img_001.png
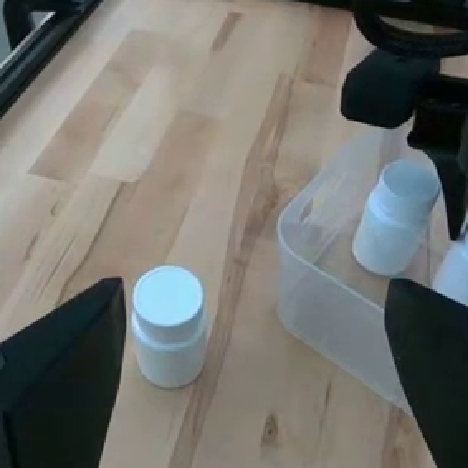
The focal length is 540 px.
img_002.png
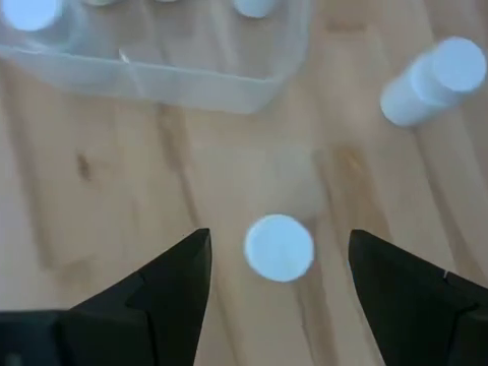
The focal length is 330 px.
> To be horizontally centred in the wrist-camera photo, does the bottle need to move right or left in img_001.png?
left
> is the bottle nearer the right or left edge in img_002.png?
right
